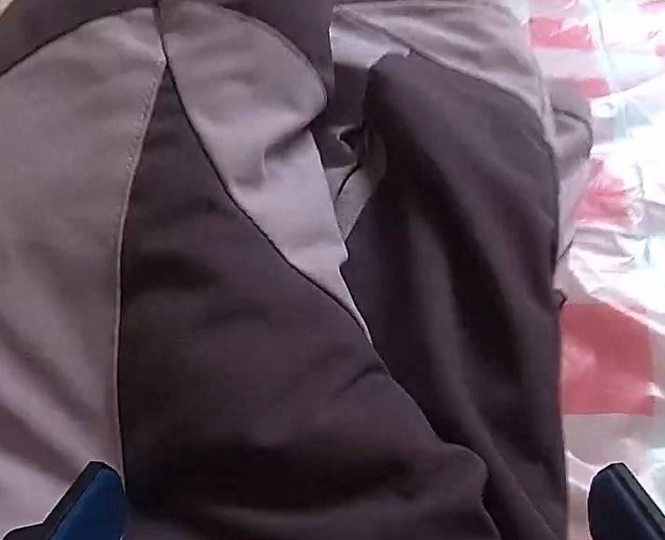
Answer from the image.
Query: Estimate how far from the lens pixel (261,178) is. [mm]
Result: roughly 145 mm
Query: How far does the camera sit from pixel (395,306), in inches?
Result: roughly 6 in
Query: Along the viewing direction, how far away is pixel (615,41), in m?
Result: roughly 0.42 m
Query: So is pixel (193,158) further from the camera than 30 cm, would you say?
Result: nope
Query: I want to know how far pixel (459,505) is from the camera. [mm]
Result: roughly 95 mm
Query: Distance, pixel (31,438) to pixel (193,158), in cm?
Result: roughly 8 cm
